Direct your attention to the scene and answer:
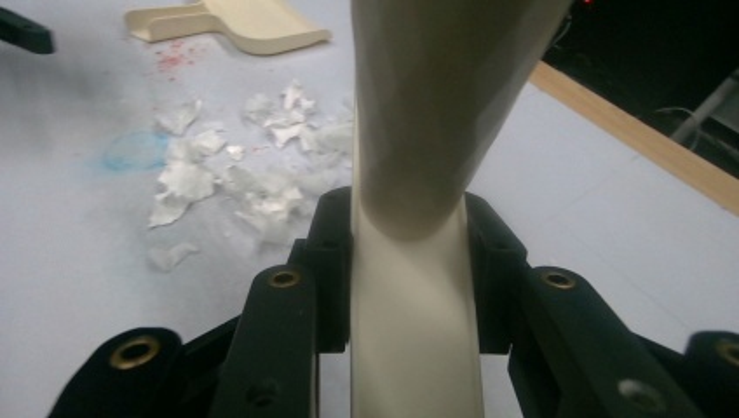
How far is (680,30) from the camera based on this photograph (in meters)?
1.353

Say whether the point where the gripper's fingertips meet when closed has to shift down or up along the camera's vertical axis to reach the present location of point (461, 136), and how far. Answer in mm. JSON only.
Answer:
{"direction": "up", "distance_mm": 21}

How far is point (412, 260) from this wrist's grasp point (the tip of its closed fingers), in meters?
0.024

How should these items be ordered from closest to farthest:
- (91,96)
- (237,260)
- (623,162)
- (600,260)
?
1. (237,260)
2. (600,260)
3. (91,96)
4. (623,162)

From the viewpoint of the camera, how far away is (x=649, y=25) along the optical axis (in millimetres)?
1447

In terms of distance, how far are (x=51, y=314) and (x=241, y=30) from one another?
0.335m

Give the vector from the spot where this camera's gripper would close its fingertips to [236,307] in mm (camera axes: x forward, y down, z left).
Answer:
(105, 48, 85)

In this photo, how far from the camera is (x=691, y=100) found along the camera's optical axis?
1.360 metres

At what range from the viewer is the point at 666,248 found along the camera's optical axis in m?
0.291

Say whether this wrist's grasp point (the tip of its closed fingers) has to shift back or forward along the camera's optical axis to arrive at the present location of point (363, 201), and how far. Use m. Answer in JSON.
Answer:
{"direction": "back", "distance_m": 0.018}

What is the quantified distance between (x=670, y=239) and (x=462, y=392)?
31.5 cm

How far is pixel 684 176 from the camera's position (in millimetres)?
378

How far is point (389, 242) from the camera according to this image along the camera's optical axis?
0.299ft

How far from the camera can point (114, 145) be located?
28.7cm

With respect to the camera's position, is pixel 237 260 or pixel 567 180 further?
pixel 567 180

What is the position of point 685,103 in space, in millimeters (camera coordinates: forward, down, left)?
(1375, -391, -1165)

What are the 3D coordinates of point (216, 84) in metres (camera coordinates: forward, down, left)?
(0.351, -0.117, 0.140)

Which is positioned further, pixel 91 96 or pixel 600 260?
pixel 91 96

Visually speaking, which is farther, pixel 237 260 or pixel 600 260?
pixel 600 260

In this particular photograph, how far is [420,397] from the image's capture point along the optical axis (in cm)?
7.3

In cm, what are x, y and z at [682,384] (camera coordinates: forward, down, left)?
(6.1, 2.8, -5.1)

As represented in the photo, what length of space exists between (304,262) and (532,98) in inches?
15.75

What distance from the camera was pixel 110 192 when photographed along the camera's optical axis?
0.259 meters

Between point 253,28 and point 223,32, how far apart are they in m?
0.038

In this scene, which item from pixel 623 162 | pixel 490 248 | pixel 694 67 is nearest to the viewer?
pixel 490 248

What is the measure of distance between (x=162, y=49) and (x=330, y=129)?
0.658 ft

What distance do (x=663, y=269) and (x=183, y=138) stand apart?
0.379 m
